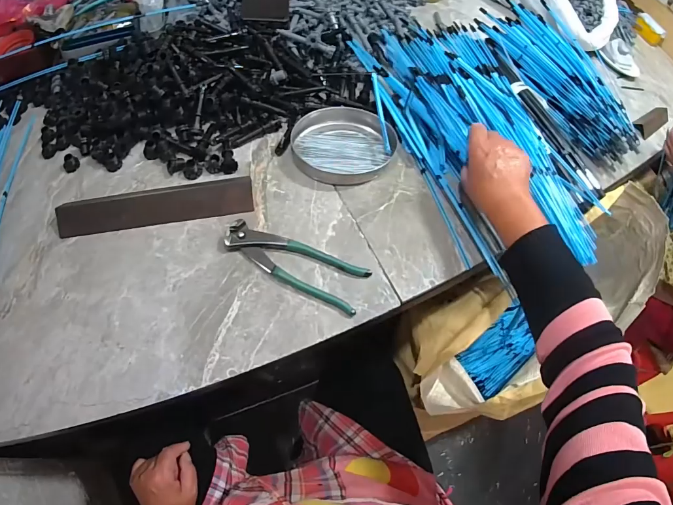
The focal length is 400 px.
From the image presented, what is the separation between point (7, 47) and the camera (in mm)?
454

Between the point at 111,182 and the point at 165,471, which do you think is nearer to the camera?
the point at 165,471

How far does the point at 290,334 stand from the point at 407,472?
277mm

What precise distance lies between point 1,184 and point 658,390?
2.073m

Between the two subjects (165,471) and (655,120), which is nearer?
(165,471)

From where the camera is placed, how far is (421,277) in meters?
0.450

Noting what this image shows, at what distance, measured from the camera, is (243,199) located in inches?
17.50

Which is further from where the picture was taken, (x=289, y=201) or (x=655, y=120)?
(x=655, y=120)

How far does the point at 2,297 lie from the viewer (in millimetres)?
348

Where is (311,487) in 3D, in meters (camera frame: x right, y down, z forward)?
(-0.031, 0.300, 0.446)

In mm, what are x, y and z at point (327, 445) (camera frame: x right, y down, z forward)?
(-13, 301, 574)

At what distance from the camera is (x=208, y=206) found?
43.1cm

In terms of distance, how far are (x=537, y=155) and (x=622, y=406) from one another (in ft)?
1.269

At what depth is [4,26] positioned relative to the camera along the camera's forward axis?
1.566 ft

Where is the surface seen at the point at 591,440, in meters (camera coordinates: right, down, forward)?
(0.184, 0.143, 0.226)

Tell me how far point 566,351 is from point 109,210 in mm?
495

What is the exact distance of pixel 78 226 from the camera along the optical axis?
39.6cm

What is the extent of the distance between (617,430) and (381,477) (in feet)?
1.087

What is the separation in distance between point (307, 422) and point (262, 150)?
0.438 m

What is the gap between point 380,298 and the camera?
0.433m

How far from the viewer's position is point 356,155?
1.687 feet
